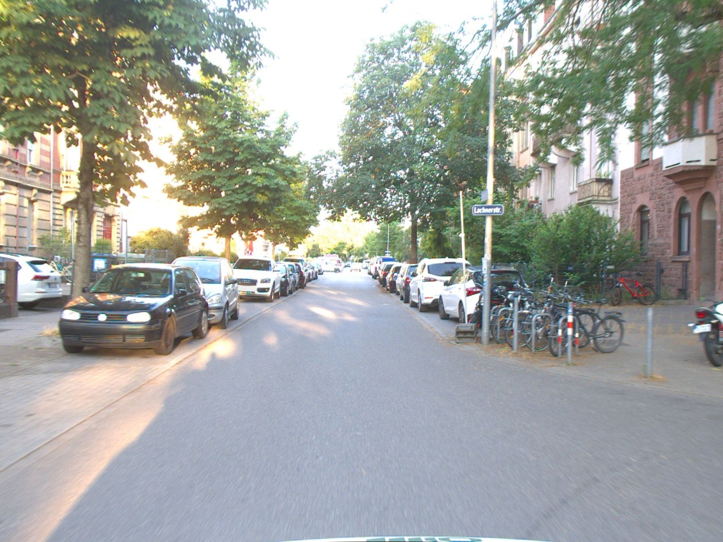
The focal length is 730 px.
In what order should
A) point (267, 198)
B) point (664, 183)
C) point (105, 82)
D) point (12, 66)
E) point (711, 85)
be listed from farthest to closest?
point (267, 198)
point (664, 183)
point (711, 85)
point (105, 82)
point (12, 66)

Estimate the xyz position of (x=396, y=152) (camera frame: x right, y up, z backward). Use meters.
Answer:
(1.84, 5.93, -38.37)

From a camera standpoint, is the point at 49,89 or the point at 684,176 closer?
the point at 49,89

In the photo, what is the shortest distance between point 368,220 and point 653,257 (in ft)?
67.7

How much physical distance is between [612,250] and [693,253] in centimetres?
320

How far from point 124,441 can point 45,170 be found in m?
33.2

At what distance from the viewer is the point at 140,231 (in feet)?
161

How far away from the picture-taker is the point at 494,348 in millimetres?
13896

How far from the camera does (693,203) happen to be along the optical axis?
24.9 metres

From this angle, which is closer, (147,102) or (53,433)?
(53,433)

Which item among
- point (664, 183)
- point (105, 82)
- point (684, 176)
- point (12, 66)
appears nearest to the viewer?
point (12, 66)

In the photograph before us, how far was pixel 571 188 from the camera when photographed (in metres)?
39.0

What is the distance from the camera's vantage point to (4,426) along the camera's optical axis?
7.22 m

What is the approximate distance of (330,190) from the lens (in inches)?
1634

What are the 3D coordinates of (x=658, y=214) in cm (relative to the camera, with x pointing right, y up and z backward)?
(1161, 209, -2815)

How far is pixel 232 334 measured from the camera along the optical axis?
52.1ft

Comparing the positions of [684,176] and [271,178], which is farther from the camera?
[271,178]

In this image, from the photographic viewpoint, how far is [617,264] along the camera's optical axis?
91.5 feet

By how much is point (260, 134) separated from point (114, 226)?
750 inches

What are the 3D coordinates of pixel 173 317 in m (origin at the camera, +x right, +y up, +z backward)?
(-3.23, -0.76, -12.70)

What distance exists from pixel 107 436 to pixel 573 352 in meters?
7.68

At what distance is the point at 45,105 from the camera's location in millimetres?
12658

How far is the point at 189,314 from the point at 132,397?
4.83 metres
